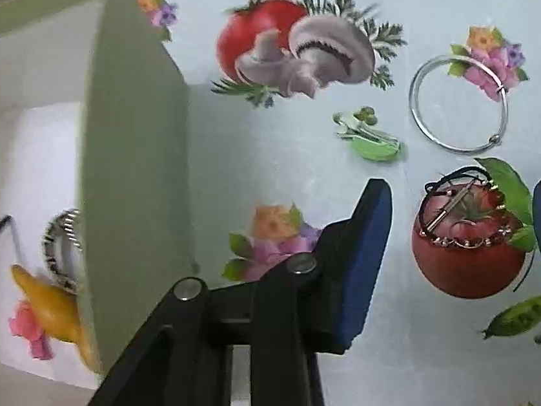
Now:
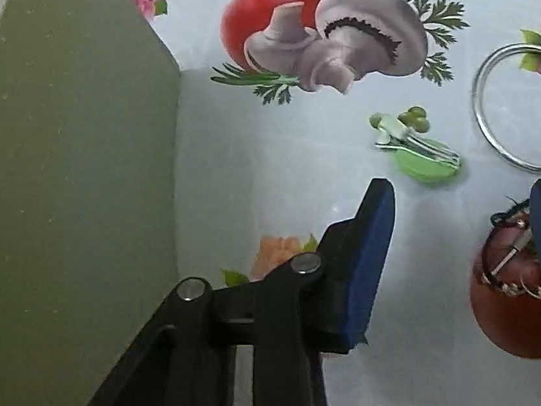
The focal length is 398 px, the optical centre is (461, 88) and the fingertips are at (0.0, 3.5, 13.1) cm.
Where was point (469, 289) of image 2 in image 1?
[411, 244]
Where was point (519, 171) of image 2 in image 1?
[447, 153]
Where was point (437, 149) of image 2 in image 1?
[382, 136]
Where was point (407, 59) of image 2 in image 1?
[359, 70]
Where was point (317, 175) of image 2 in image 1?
[296, 159]
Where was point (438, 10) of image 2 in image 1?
[382, 32]
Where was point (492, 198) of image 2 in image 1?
[425, 172]
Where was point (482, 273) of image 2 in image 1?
[420, 229]
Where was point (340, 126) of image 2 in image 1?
[311, 122]
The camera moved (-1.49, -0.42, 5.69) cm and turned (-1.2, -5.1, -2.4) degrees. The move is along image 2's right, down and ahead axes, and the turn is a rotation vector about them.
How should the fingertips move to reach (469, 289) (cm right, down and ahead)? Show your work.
Same point in image 1: (411, 244)
Lens distortion: too large to triangulate
Depth ≈ 14.4 cm
Right of the camera ≈ 0.3 cm
Down from the camera ≈ 8.0 cm
From the fingertips = (right, down, depth) − fingertips = (0.3, 8.0, 14.4) − (0.0, 3.5, 13.1) = (0.3, 4.5, 1.3) cm
Between the fingers? no
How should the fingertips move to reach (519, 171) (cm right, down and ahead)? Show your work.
Same point in image 1: (447, 153)
Lens distortion: small
With the camera's turn undone = (447, 153) rotated by (1.2, 5.1, 2.4) degrees = (480, 145)
Disparity in x = 480 − 519 = -39 px
Pixels from centre = 480 − 461 = 19 px
Depth = (focal length × move right − pixels from centre × move ahead) ÷ disparity = (398 × (-1.49) − 19 × 5.69) ÷ (-39) = (-593.02 − 108.11) ÷ (-39) = -701.13 ÷ (-39) = 18.0 cm
Right of the camera = (x − centre x) × depth ÷ focal length = (519 − 461) × 18.0 ÷ 398 = 2.6 cm
Down from the camera = (y − centre y) × depth ÷ focal length = (171 − 88) × 18.0 ÷ 398 = 3.8 cm
From the fingertips = (right, down, depth) − fingertips = (2.6, 3.8, 18.0) − (0.0, 3.5, 13.1) = (2.6, 0.3, 4.9) cm
Between the fingers? no
